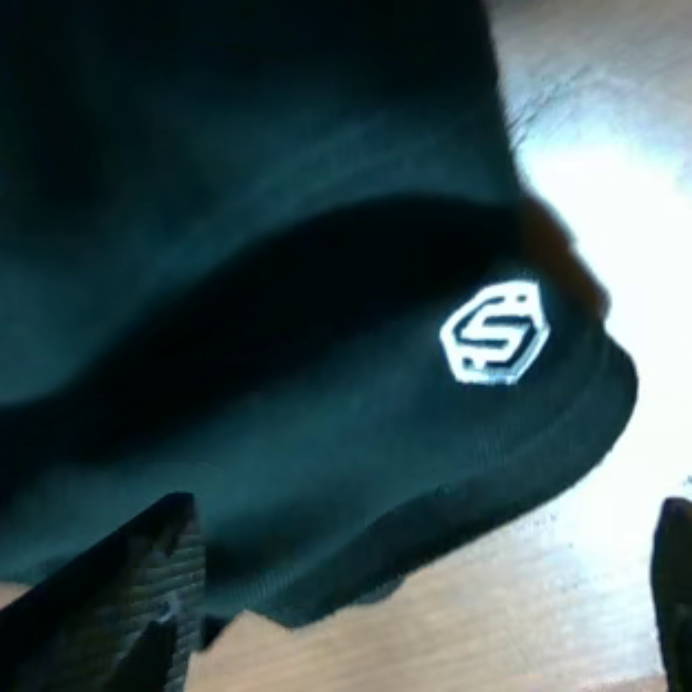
how wide would u say the white logo is
Give it in mm. about 20 mm
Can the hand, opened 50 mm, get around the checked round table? can't see any checked round table
